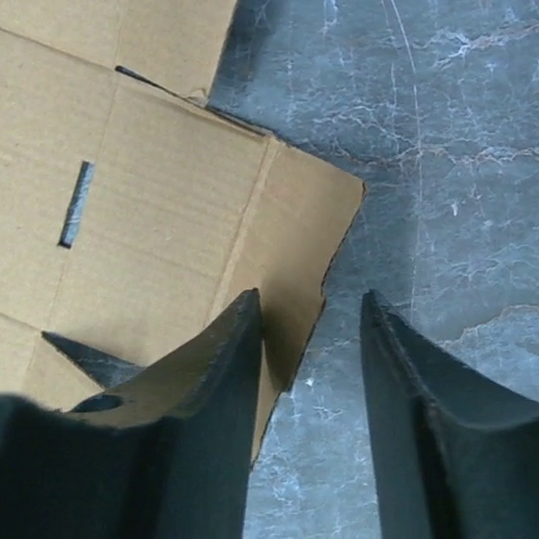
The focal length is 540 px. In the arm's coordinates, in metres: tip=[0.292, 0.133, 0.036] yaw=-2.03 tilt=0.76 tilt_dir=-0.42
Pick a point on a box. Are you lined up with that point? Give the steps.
Box: at (24, 199)
Where the gripper would land, going straight down: (310, 297)
Offset right in the picture ≈ -0.095 m
Offset up in the picture ≈ 0.025 m
Picture right, in the arm's axes = (cos(yaw), sin(yaw)) = (cos(-2.03), sin(-2.03)) = (-0.443, -0.896)
Picture up, in the arm's axes = (-sin(yaw), cos(yaw)) = (0.896, -0.443)
Move = offset right × picture right + offset up × picture up = -0.095 × (-0.443, -0.896) + 0.025 × (0.896, -0.443) = (0.064, 0.074) m
Target = tip + move = (0.292, 0.133) + (0.064, 0.074) = (0.356, 0.207) m
Distance to move = √(0.064² + 0.074²) = 0.098 m
Lined up (within 0.02 m)? 0.098 ≥ 0.02, so no
